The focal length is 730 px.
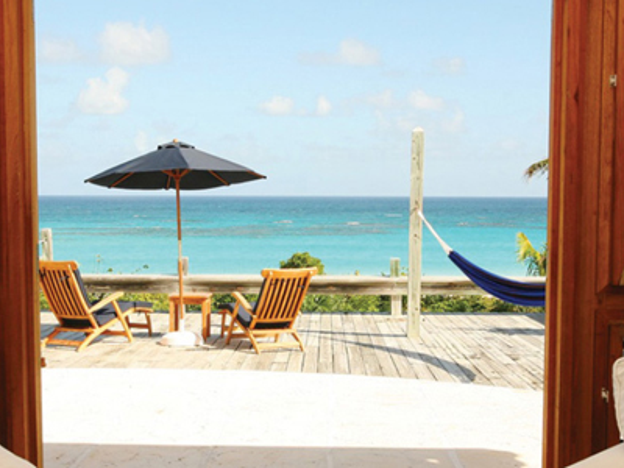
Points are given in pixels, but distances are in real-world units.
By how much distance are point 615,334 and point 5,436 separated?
70.8 inches

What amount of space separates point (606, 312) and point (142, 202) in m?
26.5

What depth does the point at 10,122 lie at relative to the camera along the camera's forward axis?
203cm

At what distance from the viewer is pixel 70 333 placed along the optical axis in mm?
6128

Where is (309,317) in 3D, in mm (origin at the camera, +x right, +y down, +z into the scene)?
(-25, 832, 7248)

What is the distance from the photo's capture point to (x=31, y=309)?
2.15 meters

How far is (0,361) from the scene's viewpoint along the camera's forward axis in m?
2.11

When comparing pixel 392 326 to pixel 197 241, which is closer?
pixel 392 326

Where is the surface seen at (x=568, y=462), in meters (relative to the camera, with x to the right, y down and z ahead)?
(0.76, 0.68, 2.17)

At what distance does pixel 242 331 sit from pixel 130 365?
132cm

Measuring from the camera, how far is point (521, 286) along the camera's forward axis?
17.7ft

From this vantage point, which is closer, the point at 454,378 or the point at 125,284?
the point at 454,378

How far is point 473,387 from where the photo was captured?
4095mm

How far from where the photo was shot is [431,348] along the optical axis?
571cm

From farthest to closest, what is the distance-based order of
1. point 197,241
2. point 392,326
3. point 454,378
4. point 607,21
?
point 197,241
point 392,326
point 454,378
point 607,21

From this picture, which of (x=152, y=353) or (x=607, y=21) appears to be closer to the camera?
(x=607, y=21)

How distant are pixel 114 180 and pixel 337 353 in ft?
7.69

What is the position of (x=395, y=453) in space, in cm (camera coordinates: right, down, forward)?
(34, 89, 295)

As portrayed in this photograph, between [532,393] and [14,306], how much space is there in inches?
112

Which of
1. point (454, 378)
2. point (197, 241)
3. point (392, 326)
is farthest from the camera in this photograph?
point (197, 241)

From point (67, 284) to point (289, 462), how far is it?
3.08m

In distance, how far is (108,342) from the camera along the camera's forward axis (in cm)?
580

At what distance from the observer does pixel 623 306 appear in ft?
6.80
